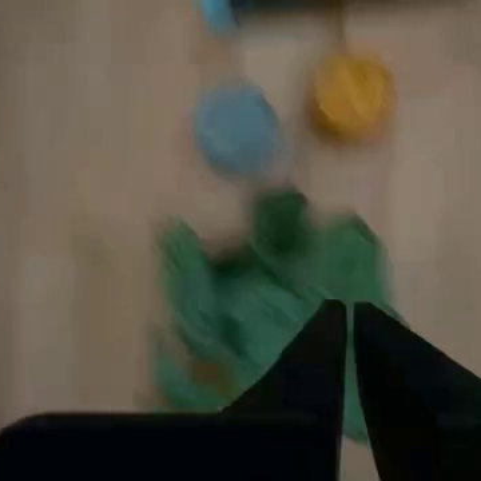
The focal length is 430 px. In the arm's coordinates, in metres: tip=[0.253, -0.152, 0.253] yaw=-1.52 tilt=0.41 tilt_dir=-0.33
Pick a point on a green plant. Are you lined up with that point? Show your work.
Green plant: at (265, 294)
Going straight down, the gripper lands at: (273, 277)
Error right in the picture ≈ -0.007 m
Error up in the picture ≈ -0.013 m
Picture right, in the arm's axes = (cos(yaw), sin(yaw)) = (cos(-1.52), sin(-1.52)) = (0.051, -0.999)
Picture up, in the arm's axes = (-sin(yaw), cos(yaw)) = (0.999, 0.051)
Move = error right * picture right + error up * picture up = -0.007 * (0.051, -0.999) + (-0.013) * (0.999, 0.051) = (-0.013, 0.006) m
Goal = tip + move = (0.253, -0.152) + (-0.013, 0.006) = (0.240, -0.146) m
Length of the move = sqrt((-0.013)^2 + 0.006^2) = 0.014 m
Lined up (within 0.02 m)? 0.014 < 0.02, so yes
